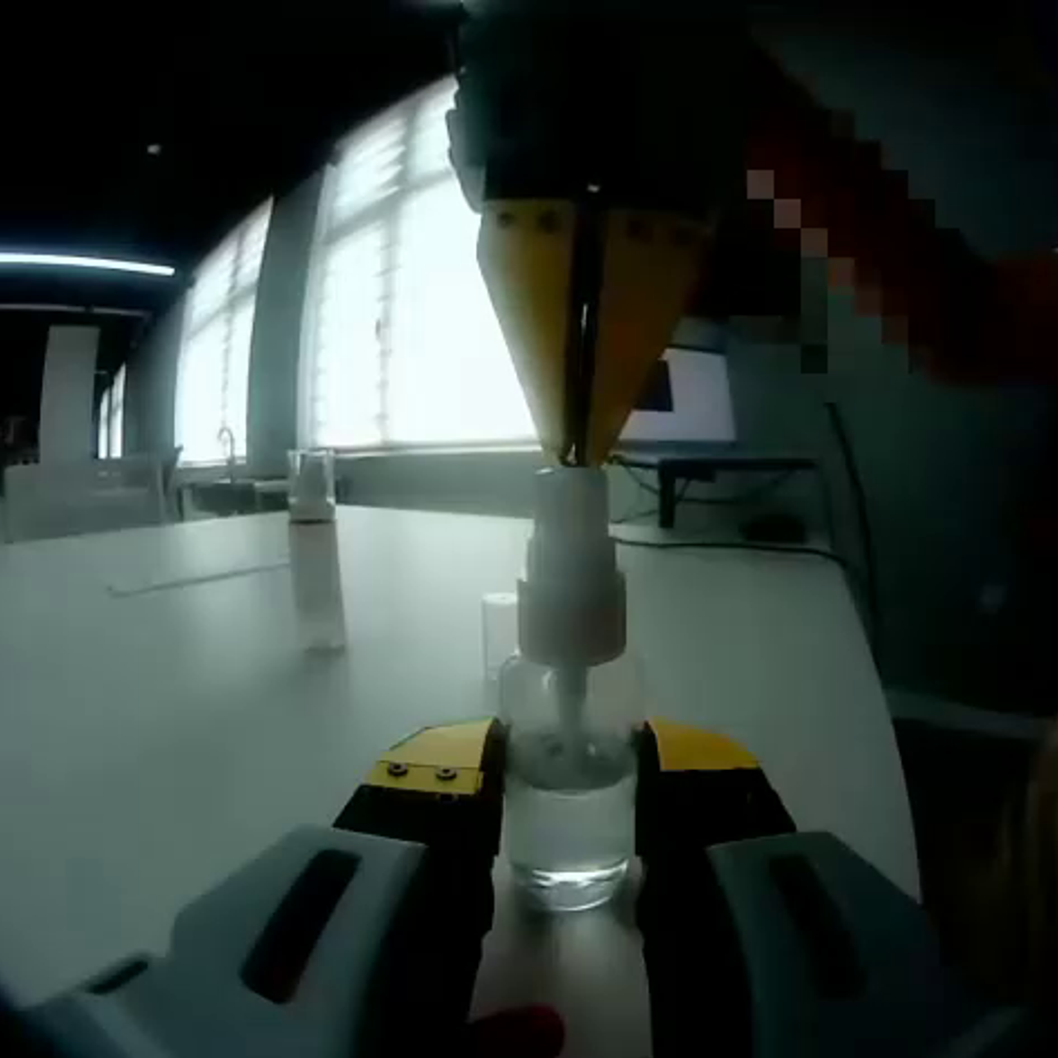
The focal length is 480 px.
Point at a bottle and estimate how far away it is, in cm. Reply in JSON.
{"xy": [569, 692], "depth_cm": 8.9}
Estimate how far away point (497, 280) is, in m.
0.096
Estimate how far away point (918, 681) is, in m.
0.894
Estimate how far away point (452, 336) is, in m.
1.646
